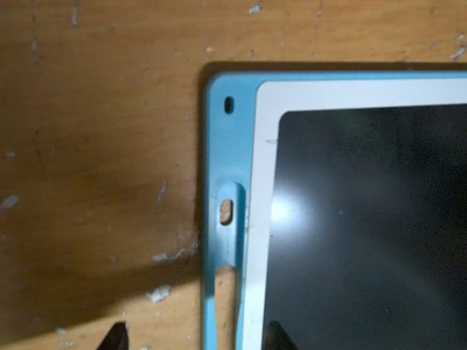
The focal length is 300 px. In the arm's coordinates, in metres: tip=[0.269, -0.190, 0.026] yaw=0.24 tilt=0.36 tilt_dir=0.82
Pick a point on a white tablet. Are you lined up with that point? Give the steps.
White tablet: at (414, 237)
Where the gripper would land: (176, 299)
Gap right in the picture ≈ 0.104 m
Gap up in the picture ≈ 0.010 m
Picture right, in the arm's axes = (cos(yaw), sin(yaw)) = (cos(0.24), sin(0.24)) = (0.971, 0.238)
Picture up, in the arm's axes = (-sin(yaw), cos(yaw)) = (-0.238, 0.971)
Move = gap right × picture right + gap up × picture up = 0.104 × (0.971, 0.238) + 0.010 × (-0.238, 0.971) = (0.099, 0.034) m
New position = tip + move = (0.269, -0.190) + (0.099, 0.034) = (0.368, -0.156) m
Length of the move = √(0.099² + 0.034²) = 0.105 m
Lined up (within 0.02 m)? 0.105 ≥ 0.02, so no
